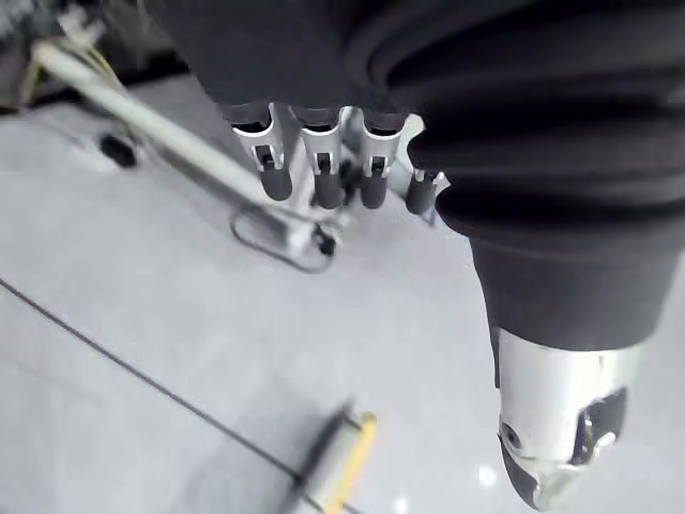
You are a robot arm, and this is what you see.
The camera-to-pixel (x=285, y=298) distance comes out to 69.3 centimeters.
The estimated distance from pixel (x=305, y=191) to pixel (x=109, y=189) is 41.5 centimeters.
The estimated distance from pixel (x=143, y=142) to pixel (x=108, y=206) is 20.0 centimeters.
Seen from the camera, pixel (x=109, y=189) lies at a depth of 67.4 centimeters.
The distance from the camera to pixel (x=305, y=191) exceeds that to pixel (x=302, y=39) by 59.1 centimeters.
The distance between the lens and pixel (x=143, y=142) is 75.7 centimeters.
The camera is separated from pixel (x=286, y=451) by 51.8 centimeters.
